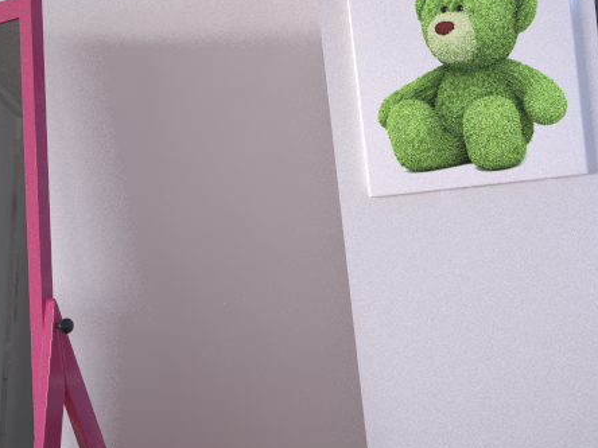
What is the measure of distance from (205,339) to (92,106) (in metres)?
0.60

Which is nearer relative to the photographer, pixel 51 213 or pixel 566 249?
pixel 566 249

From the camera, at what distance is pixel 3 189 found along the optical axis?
2382mm

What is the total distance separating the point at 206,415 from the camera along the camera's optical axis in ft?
9.37

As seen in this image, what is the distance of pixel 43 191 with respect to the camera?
229cm

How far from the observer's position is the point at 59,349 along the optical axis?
226 cm

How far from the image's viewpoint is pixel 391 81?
94.5 inches

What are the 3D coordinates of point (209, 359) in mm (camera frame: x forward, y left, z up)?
(2848, 207, -319)

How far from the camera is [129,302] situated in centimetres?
285

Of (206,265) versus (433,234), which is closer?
(433,234)

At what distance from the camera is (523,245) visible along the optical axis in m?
2.41

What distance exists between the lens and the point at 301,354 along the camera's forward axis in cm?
283

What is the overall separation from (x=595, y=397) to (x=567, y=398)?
6 centimetres

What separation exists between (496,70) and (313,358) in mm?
852

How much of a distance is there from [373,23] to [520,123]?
0.36 meters

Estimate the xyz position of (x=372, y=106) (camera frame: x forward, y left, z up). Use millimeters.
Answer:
(2406, -149, 237)

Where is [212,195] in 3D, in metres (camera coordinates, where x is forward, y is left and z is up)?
(2.83, 0.20, 0.07)

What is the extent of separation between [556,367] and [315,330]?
637 millimetres

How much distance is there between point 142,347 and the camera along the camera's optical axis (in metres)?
2.86

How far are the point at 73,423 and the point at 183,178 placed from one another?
73 cm

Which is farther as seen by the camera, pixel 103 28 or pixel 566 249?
pixel 103 28
